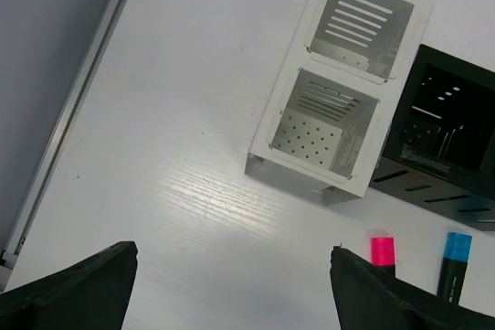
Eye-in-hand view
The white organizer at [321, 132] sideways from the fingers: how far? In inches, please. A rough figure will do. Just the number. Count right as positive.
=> 4
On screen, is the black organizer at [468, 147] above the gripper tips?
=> yes
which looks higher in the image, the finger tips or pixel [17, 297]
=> the finger tips
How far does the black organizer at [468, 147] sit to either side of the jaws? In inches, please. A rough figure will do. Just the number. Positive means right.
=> 9
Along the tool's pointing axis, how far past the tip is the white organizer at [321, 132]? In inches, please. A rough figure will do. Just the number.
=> 10
